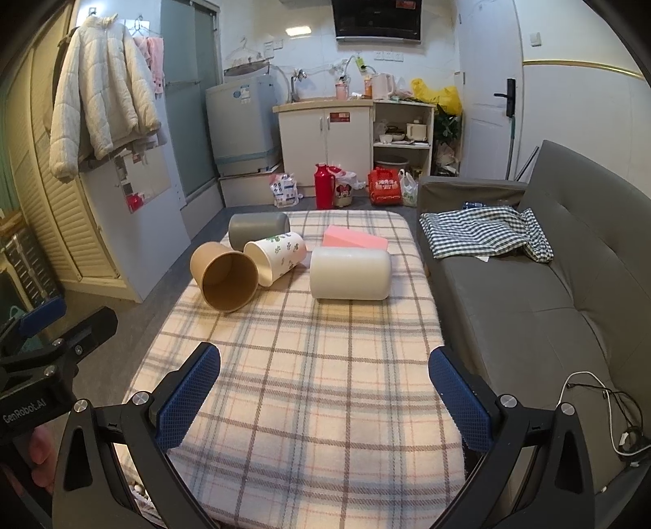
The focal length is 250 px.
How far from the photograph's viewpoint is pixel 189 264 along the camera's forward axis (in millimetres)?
1382

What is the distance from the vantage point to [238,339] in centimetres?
30.5

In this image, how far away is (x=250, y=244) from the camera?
1.183 ft

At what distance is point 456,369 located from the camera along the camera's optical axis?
81mm

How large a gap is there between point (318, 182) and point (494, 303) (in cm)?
137.4

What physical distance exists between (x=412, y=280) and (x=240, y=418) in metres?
0.30

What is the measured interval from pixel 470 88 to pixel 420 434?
2254 millimetres

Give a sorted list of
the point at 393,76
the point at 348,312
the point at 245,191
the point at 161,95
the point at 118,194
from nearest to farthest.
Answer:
the point at 348,312 < the point at 118,194 < the point at 161,95 < the point at 393,76 < the point at 245,191

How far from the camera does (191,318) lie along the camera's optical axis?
335mm

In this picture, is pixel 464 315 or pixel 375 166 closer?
pixel 464 315

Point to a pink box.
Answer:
(355, 241)

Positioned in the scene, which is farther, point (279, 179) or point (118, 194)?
point (279, 179)

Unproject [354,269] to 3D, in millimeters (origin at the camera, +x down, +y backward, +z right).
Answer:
(-4, -309, 36)

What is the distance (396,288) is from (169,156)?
64.62 inches

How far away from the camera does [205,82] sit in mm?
1466

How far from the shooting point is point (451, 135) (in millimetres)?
1646

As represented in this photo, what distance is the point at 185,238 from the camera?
152.5 centimetres

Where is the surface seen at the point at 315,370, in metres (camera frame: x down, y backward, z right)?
(0.109, -0.266, -0.011)
